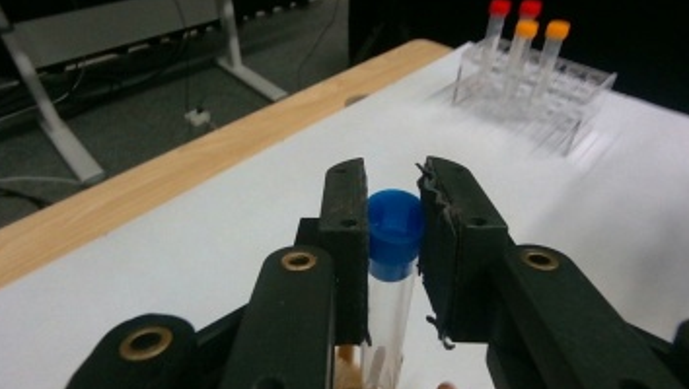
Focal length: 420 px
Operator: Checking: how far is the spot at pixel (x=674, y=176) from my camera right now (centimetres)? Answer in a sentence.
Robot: From the viewpoint of this photo, the spot at pixel (x=674, y=176) is 43.9 centimetres away.
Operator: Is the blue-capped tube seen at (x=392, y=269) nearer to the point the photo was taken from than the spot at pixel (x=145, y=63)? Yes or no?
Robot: Yes
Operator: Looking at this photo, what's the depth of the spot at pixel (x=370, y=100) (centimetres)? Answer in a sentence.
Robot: The depth of the spot at pixel (x=370, y=100) is 55.2 centimetres.
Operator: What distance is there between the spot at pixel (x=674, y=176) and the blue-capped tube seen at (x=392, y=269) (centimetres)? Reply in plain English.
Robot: Straight-line distance, the spot at pixel (x=674, y=176) to the blue-capped tube seen at (x=392, y=269): 48.7 centimetres.
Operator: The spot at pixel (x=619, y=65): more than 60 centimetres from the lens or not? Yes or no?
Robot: Yes
